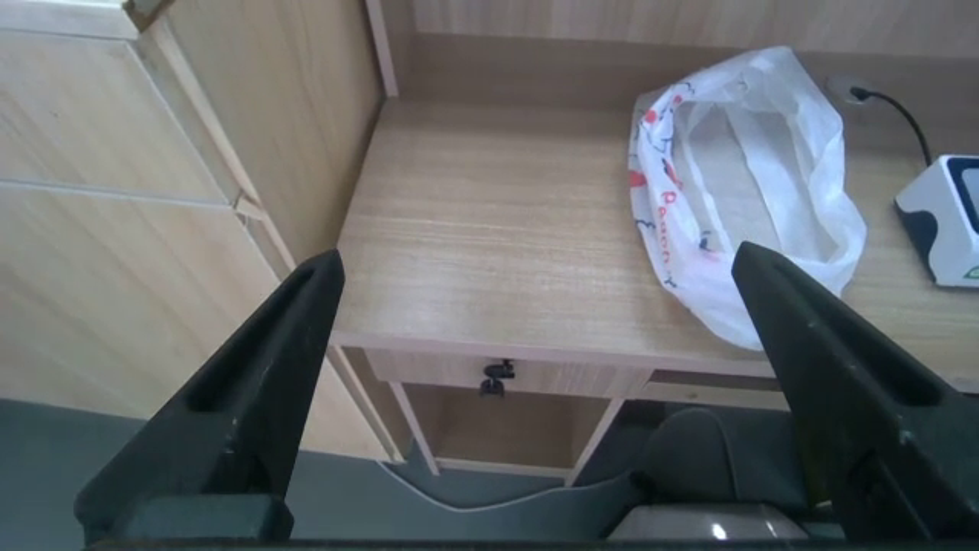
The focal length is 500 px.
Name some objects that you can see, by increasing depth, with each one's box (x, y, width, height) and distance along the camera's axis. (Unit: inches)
1. wooden cabinet: [0, 0, 408, 461]; 13.7 in
2. white electronic device: [895, 155, 84, 133]; 18.5 in
3. white plastic bag: [629, 47, 237, 302]; 22.2 in
4. wooden cabinet: [395, 384, 226, 101]; 39.0 in

